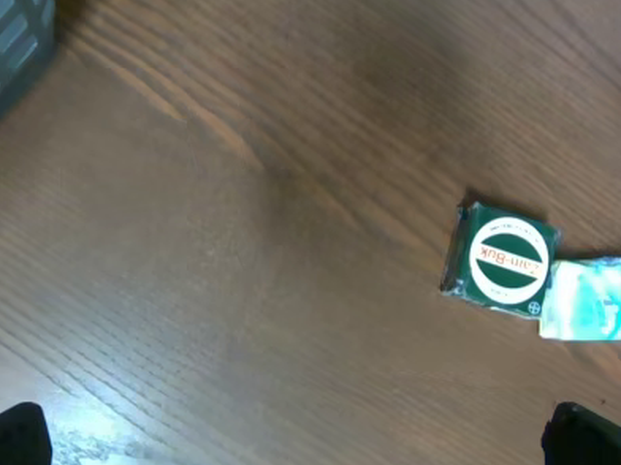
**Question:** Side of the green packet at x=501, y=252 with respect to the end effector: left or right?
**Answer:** right

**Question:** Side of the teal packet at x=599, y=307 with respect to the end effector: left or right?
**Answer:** right

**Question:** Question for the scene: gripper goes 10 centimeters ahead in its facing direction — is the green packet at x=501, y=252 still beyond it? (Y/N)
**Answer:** Y

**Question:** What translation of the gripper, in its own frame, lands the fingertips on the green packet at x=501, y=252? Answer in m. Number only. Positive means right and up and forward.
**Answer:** (0.134, -0.073, 0.226)

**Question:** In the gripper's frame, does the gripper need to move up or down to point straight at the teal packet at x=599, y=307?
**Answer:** down

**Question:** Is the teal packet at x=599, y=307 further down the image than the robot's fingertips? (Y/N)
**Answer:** N

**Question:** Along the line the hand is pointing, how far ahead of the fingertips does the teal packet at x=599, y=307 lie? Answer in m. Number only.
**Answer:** 0.212

